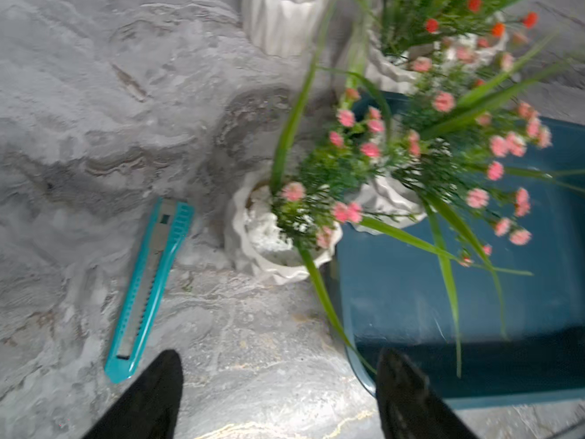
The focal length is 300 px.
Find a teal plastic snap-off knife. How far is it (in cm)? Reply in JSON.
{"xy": [170, 219], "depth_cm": 26.3}
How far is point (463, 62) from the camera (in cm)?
18.3
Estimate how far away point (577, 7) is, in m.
0.52
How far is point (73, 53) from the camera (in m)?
0.29
